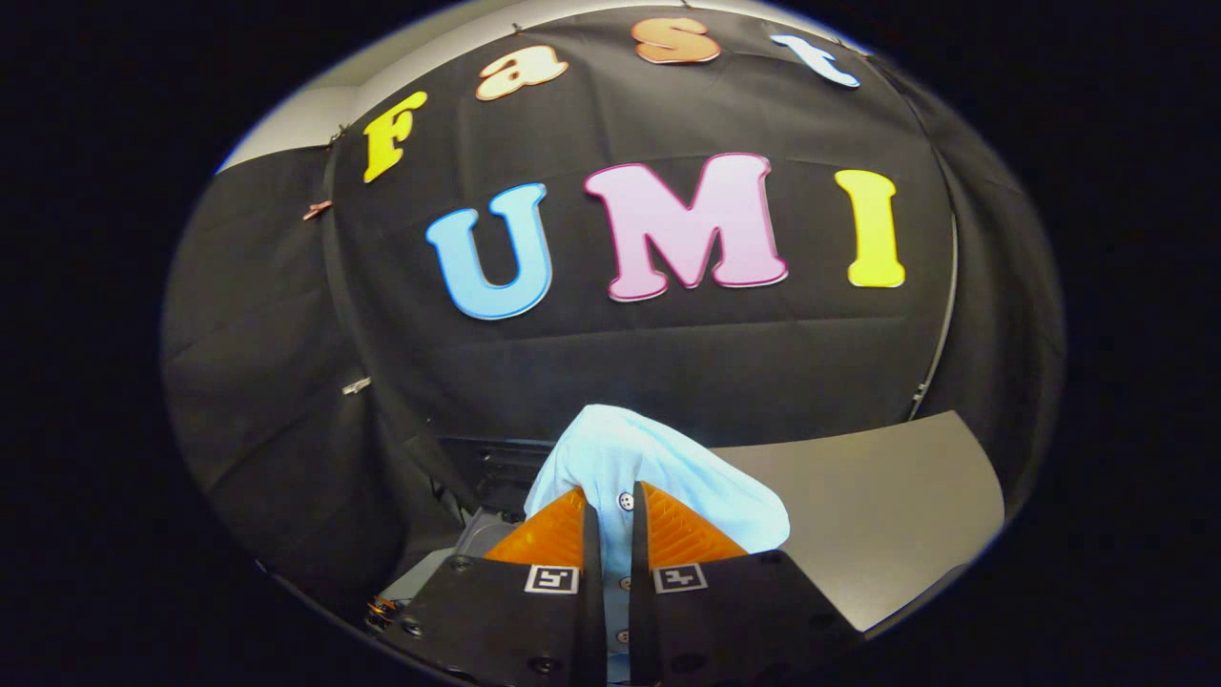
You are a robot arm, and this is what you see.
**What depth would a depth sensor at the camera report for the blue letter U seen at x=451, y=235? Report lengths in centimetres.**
61.0cm or so.

